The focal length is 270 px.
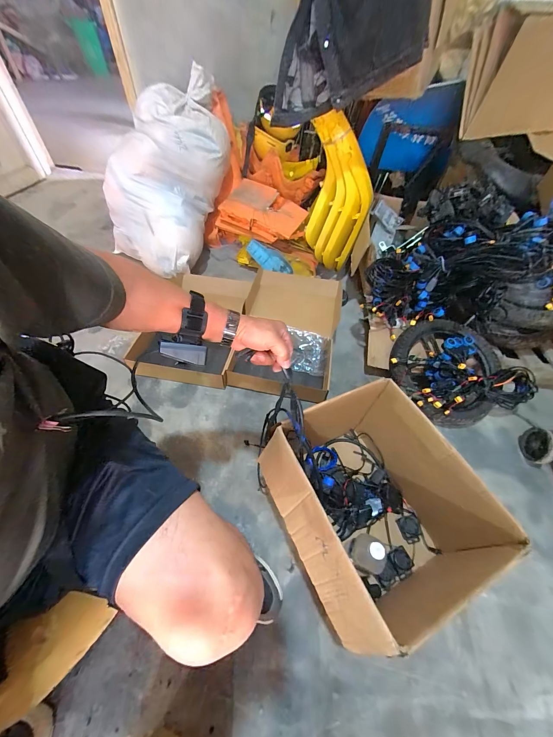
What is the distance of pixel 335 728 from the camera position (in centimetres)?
52.3

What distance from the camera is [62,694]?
528mm

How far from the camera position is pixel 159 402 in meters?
0.923

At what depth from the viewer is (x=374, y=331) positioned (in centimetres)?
105.6

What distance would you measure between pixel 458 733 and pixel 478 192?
1.369 m

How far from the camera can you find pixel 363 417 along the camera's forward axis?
80.7cm

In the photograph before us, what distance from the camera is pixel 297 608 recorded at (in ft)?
2.053

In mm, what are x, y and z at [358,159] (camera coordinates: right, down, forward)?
(323, -825, 1081)

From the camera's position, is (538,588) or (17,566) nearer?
(17,566)

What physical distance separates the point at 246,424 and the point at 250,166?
129.9 centimetres

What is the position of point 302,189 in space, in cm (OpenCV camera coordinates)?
(12.4, -86.7, 132.8)

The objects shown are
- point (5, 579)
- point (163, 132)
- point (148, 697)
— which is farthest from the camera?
point (163, 132)

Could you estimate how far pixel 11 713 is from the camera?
334 millimetres

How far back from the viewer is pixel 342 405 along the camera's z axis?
66.9cm

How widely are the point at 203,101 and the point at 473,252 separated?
124.2 centimetres

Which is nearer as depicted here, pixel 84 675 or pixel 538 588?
pixel 84 675

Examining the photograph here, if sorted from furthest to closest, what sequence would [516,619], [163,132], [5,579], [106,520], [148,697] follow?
[163,132], [516,619], [148,697], [106,520], [5,579]

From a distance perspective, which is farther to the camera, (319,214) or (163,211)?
(319,214)

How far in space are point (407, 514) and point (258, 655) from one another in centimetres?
47.4

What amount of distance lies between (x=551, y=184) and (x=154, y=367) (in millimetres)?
1483

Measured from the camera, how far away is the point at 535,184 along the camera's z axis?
0.946m

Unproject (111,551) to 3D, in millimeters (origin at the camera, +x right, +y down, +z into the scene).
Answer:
(-186, 207, 310)

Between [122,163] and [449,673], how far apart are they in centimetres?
186.7
